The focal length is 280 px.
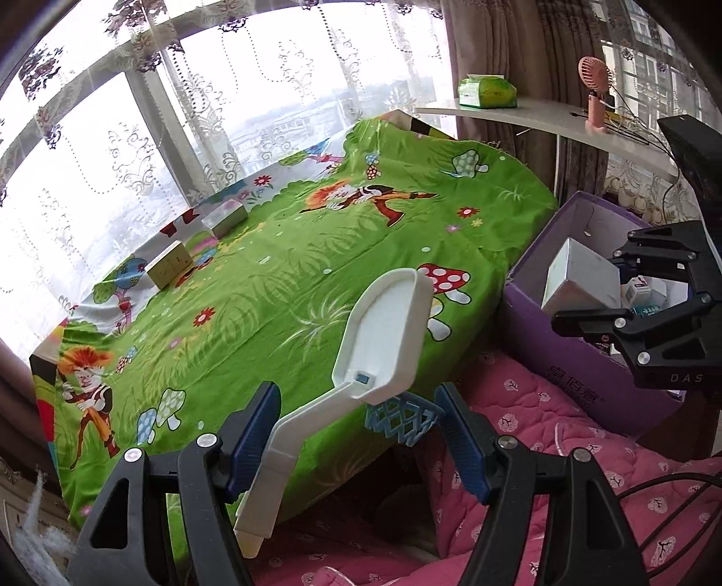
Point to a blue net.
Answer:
(400, 418)

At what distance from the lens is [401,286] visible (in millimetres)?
85

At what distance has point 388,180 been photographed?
0.49 metres

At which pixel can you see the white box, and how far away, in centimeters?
(580, 281), 11.5 centimeters

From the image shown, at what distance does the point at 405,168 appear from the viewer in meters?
0.45

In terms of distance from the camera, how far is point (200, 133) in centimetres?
49.9

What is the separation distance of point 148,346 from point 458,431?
44.9 cm

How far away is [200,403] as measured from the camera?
248 mm

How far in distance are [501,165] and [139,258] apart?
0.78 meters

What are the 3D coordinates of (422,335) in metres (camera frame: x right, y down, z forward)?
(0.018, 0.007, 0.077)

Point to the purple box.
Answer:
[569,361]

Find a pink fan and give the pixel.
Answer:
(594,90)

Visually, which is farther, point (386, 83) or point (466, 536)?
point (386, 83)

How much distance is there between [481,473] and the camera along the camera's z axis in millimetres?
64

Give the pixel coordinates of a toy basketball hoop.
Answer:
(384,334)

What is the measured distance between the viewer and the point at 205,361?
0.957 ft

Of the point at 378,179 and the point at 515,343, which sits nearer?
the point at 515,343

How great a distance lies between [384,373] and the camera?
2.97 inches

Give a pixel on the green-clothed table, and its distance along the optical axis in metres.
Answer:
(316, 252), 0.379 metres

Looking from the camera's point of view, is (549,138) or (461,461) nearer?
(461,461)

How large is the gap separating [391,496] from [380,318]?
35.7 cm

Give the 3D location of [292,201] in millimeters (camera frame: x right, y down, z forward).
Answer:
(-137, -236, 550)

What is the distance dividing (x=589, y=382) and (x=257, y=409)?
0.28m
